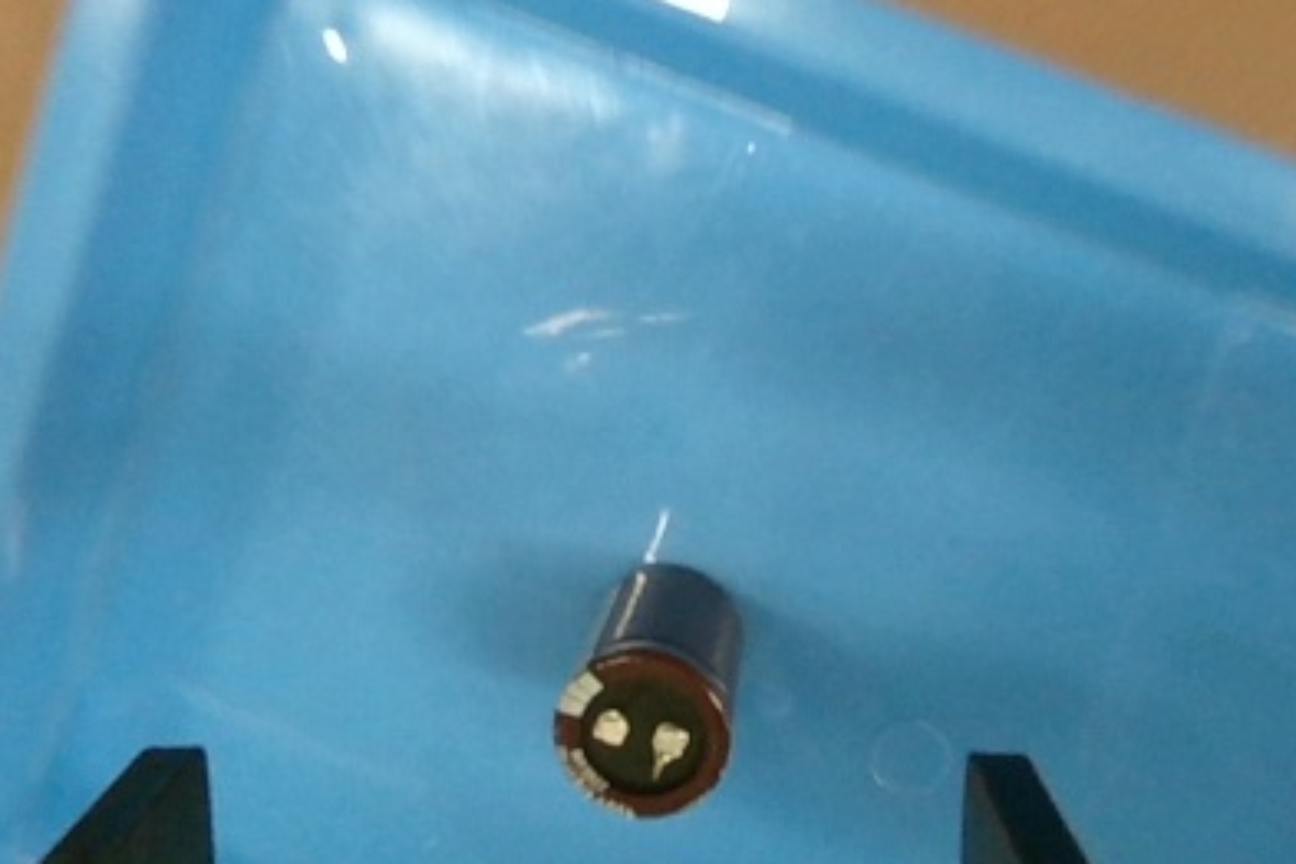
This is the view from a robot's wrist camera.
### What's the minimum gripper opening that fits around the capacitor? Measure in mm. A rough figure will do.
That'd be about 26mm.

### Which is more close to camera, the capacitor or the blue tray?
The capacitor is nearer the lens.

